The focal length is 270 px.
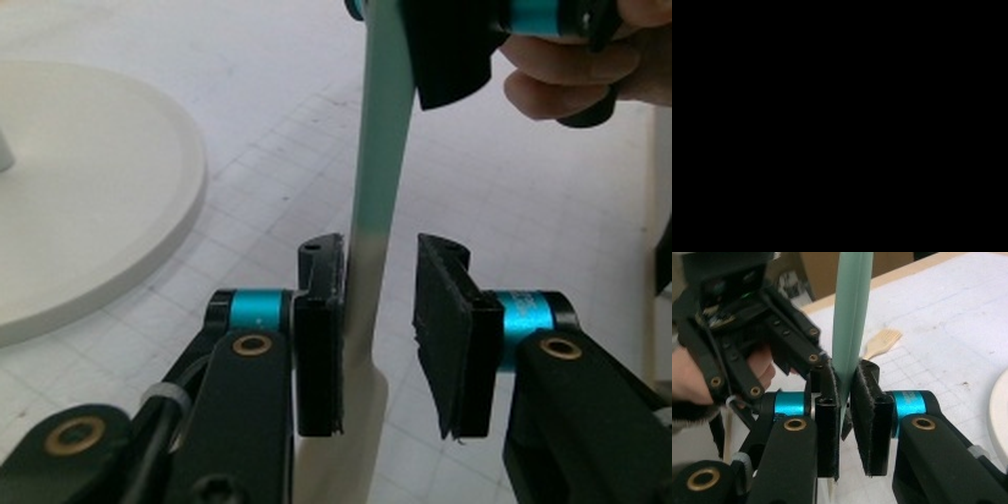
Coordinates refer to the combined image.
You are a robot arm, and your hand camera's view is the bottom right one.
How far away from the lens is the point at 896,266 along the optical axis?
1.878 m

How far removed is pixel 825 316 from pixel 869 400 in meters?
0.424

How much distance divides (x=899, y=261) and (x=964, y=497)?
2037 millimetres

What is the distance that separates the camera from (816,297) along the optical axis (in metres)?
1.863

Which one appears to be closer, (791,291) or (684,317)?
(684,317)

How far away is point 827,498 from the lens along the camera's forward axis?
0.218 metres

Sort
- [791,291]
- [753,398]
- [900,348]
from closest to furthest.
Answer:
[753,398] → [900,348] → [791,291]

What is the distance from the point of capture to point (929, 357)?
1.068 ft

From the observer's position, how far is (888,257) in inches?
72.05

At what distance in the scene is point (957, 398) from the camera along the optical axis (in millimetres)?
269

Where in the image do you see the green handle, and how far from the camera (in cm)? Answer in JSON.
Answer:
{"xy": [849, 317], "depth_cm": 8.7}

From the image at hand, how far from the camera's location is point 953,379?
11.36 inches

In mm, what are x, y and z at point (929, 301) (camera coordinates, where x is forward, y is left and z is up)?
(427, -139, 120)

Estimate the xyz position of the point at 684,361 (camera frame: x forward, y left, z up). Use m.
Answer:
(0.198, 0.123, 0.013)

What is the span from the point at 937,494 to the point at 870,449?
0.033 metres

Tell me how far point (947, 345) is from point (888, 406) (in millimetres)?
282

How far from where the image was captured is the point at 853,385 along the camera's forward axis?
0.103m

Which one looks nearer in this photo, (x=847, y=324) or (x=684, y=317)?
(x=847, y=324)
